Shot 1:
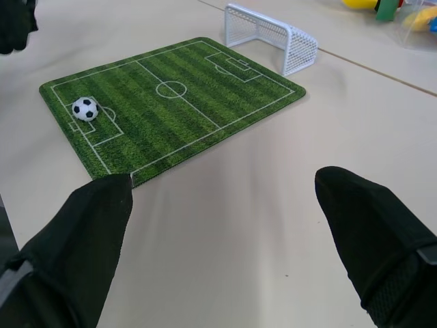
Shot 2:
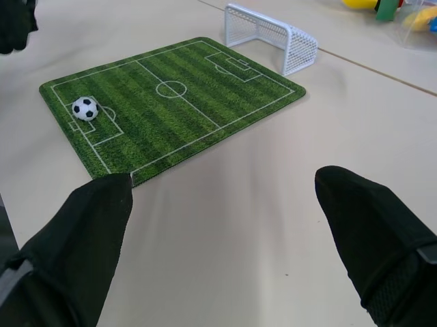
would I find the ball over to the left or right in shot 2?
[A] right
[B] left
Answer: [B]
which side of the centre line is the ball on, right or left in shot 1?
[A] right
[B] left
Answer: [B]
